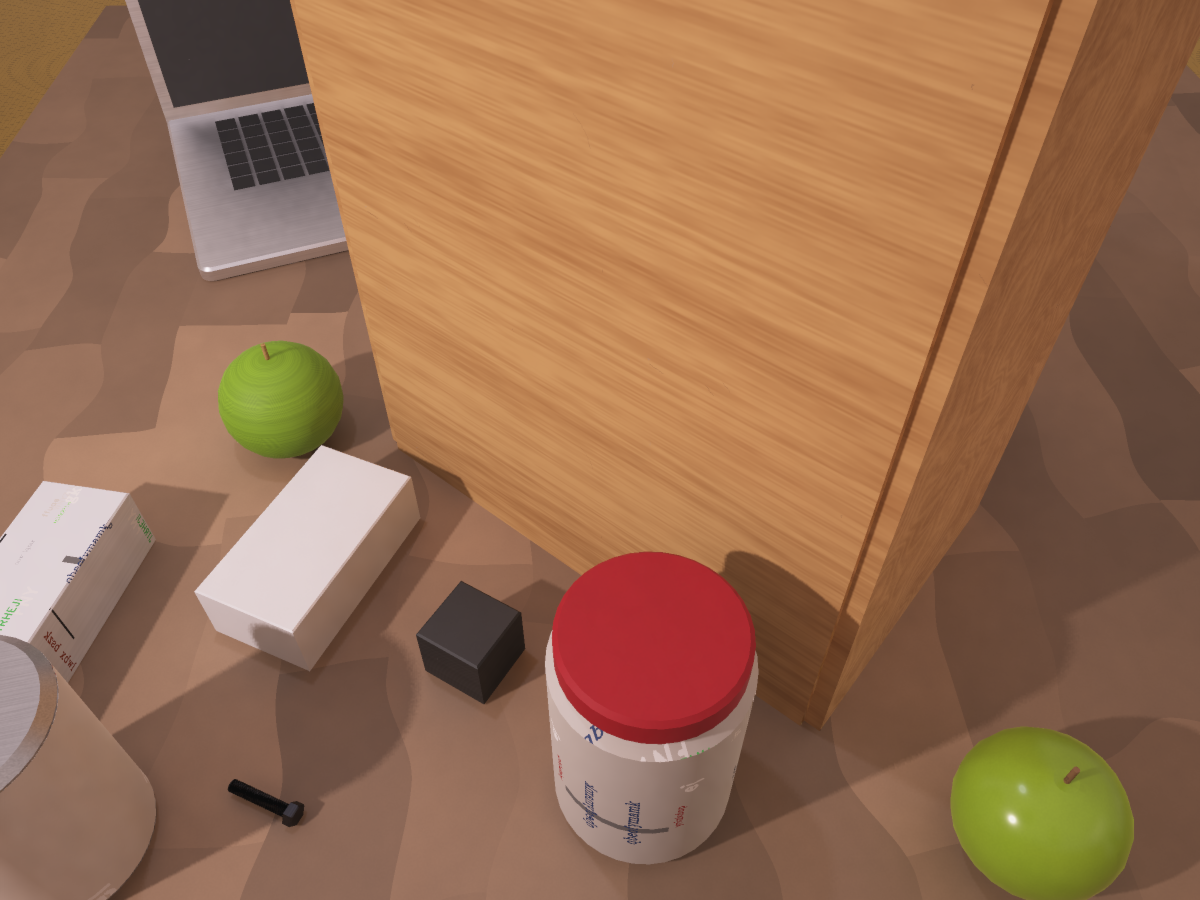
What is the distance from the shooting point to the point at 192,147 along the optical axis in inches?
30.11

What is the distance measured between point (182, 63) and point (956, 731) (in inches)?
29.91

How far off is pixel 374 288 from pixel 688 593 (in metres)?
0.227

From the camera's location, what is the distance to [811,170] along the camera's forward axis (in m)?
0.259

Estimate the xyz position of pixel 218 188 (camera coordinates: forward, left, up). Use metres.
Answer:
(0.725, 0.292, 0.200)

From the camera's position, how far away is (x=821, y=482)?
332 millimetres

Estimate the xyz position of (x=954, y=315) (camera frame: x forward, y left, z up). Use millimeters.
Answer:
(261, -98, 37)

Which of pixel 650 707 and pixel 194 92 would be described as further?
pixel 194 92

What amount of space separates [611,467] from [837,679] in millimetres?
133

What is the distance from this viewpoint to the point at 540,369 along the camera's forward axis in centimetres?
40.7

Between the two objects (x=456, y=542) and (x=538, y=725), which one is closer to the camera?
(x=538, y=725)

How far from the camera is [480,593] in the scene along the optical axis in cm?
44.9

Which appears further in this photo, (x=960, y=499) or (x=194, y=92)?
(x=194, y=92)

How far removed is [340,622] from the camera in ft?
1.552

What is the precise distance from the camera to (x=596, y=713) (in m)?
0.314

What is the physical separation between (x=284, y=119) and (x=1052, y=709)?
71.5 cm

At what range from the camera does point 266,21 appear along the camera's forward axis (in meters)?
0.788
